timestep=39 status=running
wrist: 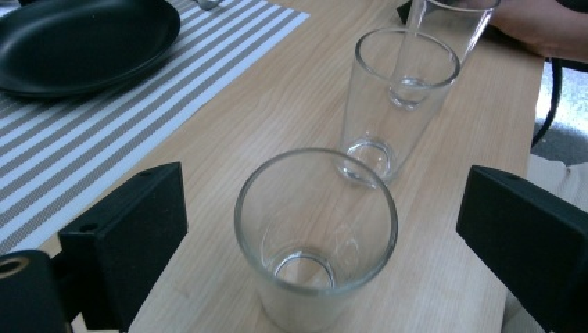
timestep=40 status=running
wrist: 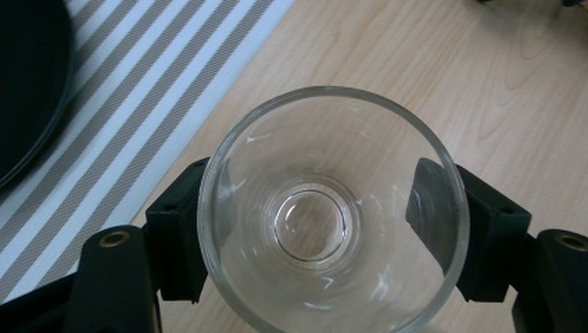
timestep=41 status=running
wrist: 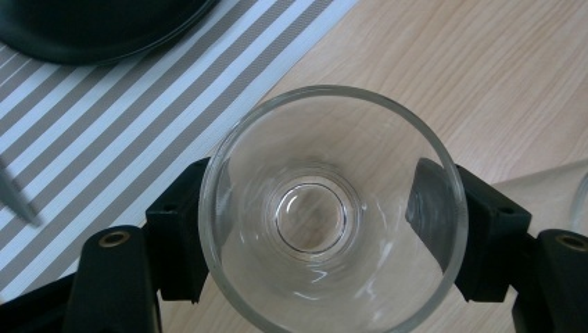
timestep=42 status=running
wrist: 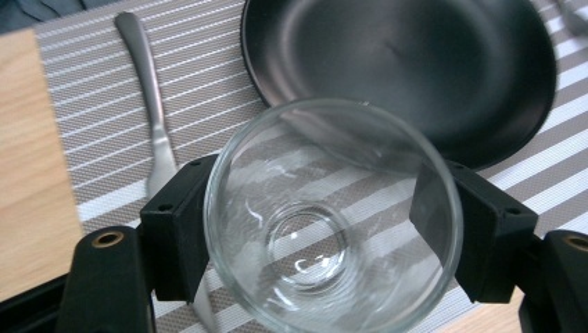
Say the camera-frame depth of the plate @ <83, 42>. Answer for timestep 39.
around 358 mm

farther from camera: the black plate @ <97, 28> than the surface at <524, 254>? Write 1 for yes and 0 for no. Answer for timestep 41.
1

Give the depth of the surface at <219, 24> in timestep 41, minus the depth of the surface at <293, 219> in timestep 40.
59 mm

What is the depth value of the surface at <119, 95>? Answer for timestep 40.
around 219 mm

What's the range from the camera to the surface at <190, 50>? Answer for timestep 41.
around 230 mm

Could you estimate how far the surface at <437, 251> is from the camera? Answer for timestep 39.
around 223 mm

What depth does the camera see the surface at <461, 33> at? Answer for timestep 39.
around 235 mm

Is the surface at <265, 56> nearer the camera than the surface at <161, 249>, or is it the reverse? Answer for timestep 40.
the surface at <161, 249>

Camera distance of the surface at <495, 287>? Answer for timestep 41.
around 75 mm

